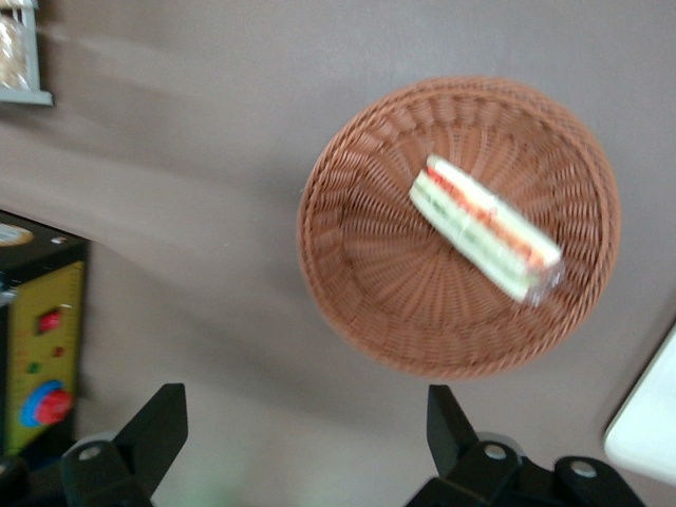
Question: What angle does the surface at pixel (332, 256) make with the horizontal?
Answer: about 49 degrees

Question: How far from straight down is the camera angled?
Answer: about 19 degrees

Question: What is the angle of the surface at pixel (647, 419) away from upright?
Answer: about 89 degrees

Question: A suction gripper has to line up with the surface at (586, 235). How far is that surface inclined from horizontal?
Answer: about 59 degrees

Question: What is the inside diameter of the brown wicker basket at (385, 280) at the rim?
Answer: about 27.5 cm

